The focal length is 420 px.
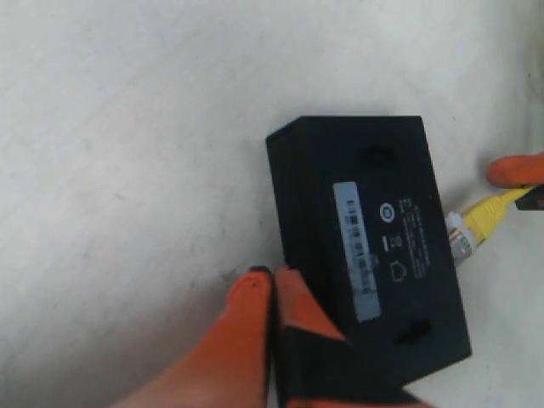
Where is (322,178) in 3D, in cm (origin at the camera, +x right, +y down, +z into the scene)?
(1.5, -0.2, 12.1)

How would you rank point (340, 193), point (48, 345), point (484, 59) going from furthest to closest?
point (484, 59), point (340, 193), point (48, 345)

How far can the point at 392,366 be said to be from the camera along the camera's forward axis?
0.389ft

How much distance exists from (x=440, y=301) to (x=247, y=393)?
3.64 inches

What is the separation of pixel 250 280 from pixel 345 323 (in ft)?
0.101

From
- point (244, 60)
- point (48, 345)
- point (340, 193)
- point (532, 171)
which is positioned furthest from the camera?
point (532, 171)

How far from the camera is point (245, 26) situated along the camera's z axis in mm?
152

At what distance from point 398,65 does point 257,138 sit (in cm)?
8.7

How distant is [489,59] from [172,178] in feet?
0.639

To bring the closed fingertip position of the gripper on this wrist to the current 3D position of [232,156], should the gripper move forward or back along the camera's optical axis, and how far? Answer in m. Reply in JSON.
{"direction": "forward", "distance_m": 0.019}

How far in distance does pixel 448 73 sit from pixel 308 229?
0.134m

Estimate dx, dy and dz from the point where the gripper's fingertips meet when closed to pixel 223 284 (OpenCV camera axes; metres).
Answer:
(-0.016, -0.002, 0.008)

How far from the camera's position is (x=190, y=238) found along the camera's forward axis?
126mm

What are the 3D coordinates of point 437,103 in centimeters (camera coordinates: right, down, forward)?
(7.9, -3.9, 20.0)

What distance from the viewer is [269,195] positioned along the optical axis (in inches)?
5.60

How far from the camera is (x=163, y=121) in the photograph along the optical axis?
0.129 m

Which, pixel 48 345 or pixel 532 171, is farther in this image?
pixel 532 171

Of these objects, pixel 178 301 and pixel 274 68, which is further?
pixel 274 68

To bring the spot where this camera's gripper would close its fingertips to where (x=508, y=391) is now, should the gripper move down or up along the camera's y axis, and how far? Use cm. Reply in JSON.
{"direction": "down", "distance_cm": 5.6}

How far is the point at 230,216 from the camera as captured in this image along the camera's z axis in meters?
0.134

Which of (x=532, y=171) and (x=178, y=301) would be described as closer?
(x=178, y=301)

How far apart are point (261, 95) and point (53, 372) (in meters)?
0.103

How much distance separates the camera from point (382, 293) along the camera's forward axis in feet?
0.401

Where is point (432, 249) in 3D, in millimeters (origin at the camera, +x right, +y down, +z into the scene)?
(53, 21, 137)

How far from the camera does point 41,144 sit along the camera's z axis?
0.362 feet

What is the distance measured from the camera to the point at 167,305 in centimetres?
11.8

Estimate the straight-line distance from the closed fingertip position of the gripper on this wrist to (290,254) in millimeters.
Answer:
18
